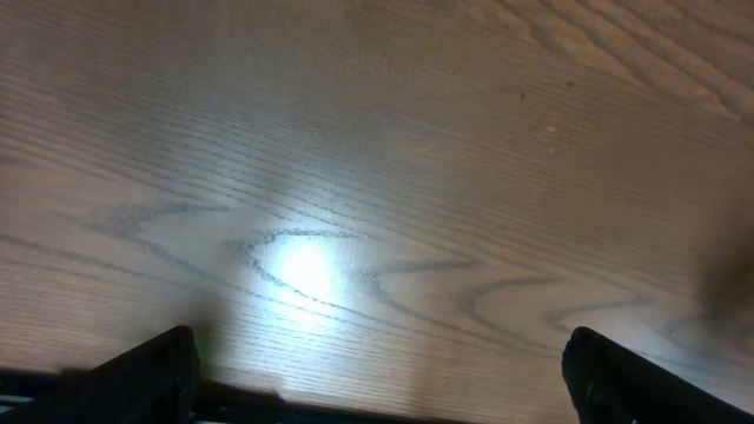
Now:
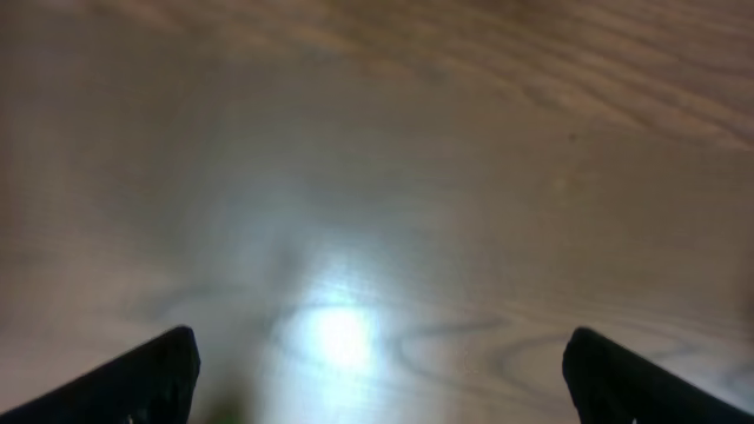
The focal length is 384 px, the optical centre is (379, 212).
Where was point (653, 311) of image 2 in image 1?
[616, 263]
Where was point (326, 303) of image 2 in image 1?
[308, 231]
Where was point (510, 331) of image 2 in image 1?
[484, 272]
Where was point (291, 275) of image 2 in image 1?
[274, 199]
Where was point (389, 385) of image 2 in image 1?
[363, 316]
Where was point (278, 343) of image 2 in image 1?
[257, 266]
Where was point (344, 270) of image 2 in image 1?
[328, 200]
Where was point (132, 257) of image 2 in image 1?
[105, 166]
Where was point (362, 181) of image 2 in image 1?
[355, 108]
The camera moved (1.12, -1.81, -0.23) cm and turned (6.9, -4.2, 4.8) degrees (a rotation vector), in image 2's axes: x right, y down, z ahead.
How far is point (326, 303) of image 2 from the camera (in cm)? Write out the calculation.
In image 1: (308, 231)
Lens distortion: small
With the camera's turn undone = (308, 231) rotated by (-6.9, 4.2, -4.8) degrees = (340, 282)
Shift in y = 282 − 303 = -21 px
Pixels from centre = 282 − 212 = 70 px
Depth = (focal length × move down − pixels from centre × move ahead) / shift = (384 × (-1.81) − 70 × (-0.23)) / (-21) = (-695.04 − (-16.1)) / (-21) = -678.94 / (-21) = 32.3 cm
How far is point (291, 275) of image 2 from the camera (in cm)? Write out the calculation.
In image 1: (274, 199)
Lens distortion: small
With the camera's turn undone = (274, 199) rotated by (-6.9, 4.2, -4.8) degrees = (305, 253)
Shift in y = 253 − 275 = -22 px
Pixels from centre = 253 − 212 = 41 px
Depth = (focal length × move down − pixels from centre × move ahead) / shift = (384 × (-1.81) − 41 × (-0.23)) / (-22) = (-695.04 − (-9.43)) / (-22) = -685.61 / (-22) = 31.2 cm
